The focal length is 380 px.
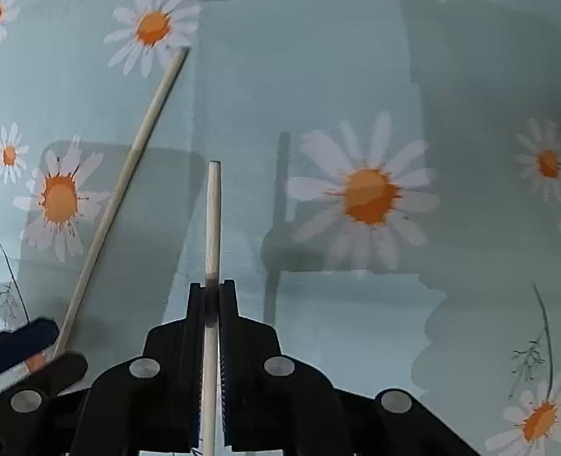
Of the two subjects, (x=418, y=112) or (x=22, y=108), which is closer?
(x=418, y=112)

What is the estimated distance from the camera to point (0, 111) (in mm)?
182

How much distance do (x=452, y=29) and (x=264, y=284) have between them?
0.477ft

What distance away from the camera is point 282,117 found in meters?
0.159

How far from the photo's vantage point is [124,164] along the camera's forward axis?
6.72 inches

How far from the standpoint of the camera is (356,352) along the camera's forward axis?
0.159 meters

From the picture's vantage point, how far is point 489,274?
0.490ft

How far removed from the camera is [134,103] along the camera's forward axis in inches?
6.62

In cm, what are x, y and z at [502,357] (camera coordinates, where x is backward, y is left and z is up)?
(-14.9, -10.7, -6.1)

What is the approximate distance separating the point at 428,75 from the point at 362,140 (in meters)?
0.044

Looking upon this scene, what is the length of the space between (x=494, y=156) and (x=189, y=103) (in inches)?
5.56

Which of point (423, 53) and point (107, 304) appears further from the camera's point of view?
point (107, 304)

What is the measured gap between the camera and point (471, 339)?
0.152m

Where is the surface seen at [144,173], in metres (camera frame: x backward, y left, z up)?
(-0.169, 0.064, 0.026)

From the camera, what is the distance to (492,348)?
0.150m

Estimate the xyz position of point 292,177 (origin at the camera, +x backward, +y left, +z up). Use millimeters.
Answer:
(-160, -5, 21)

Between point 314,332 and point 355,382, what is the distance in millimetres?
31

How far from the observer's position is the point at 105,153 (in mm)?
172

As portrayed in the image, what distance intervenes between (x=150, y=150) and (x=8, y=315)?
5.65 inches

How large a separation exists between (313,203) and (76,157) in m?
0.124
